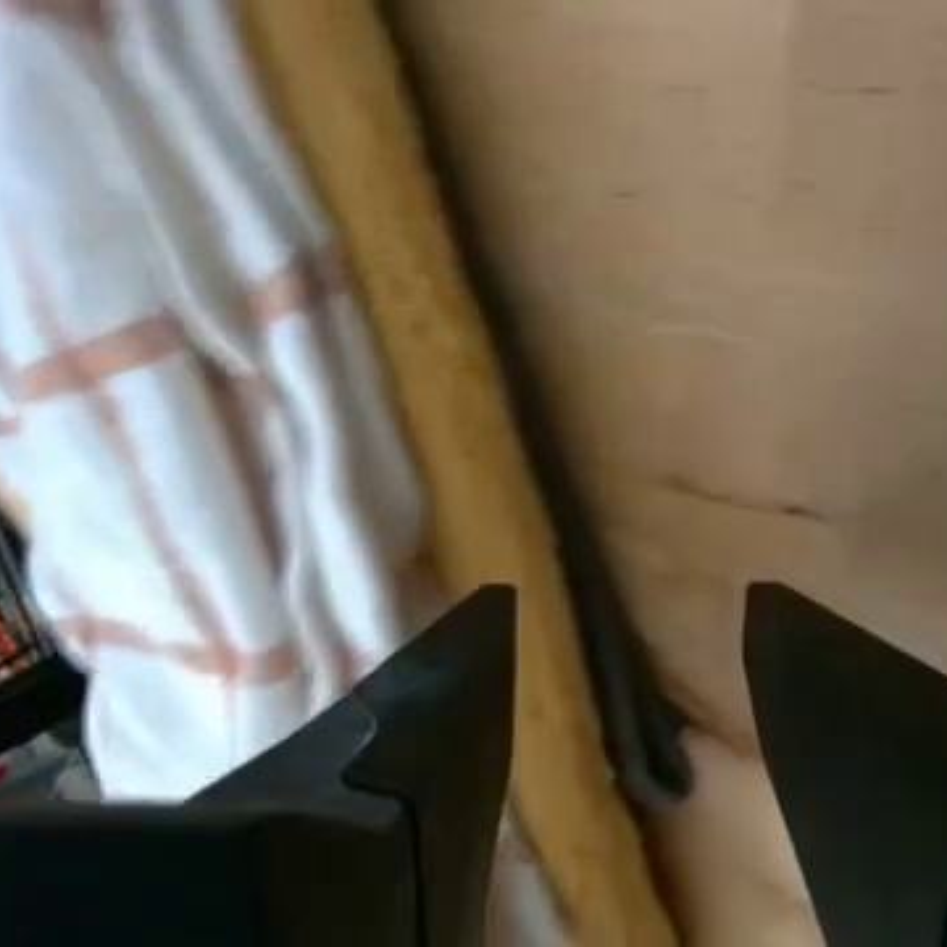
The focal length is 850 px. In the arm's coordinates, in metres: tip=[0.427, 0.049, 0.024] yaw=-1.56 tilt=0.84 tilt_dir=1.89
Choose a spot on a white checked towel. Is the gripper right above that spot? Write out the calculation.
White checked towel: at (11, 156)
Going straight down, the gripper lands at: (762, 532)
Offset right in the image: about -0.108 m
Offset up in the image: about 0.044 m
Image right, in the arm's axes = (cos(yaw), sin(yaw)) = (cos(-1.56), sin(-1.56)) = (0.011, -1.000)
Image up, in the arm's axes = (-sin(yaw), cos(yaw)) = (1.000, 0.011)
Move = offset right * image right + offset up * image up = -0.108 * (0.011, -1.000) + 0.044 * (1.000, 0.011) = (0.043, 0.108) m
Target = tip + move = (0.427, 0.049) + (0.043, 0.108) = (0.470, 0.157) m
Distance to move = sqrt(0.043^2 + 0.108^2) = 0.116 m
Lined up (within 0.02 m)? 0.116 >= 0.02, so no
